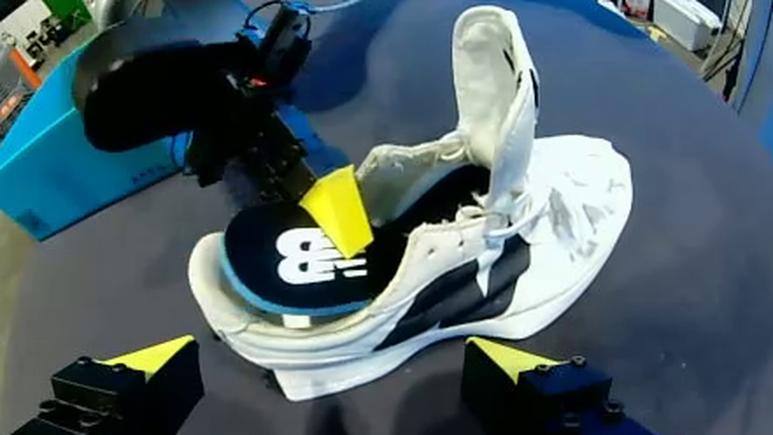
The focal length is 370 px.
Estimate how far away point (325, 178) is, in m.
0.165
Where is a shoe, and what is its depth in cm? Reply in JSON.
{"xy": [489, 263], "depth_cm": 17.0}
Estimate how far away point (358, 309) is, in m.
0.160
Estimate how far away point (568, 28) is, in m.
0.376
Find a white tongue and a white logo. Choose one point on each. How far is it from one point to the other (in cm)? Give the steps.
White tongue: pixel (495, 71), depth ≈ 14.5 cm
White logo: pixel (311, 260), depth ≈ 16.3 cm
Difference across the image ≈ 11.6 cm
Depth difference = 16.3 - 14.5 = 1.8 cm
Straight-line distance = √(difference across the image² + depth difference²) = √(11.6² + 1.8²) = 11.7 cm
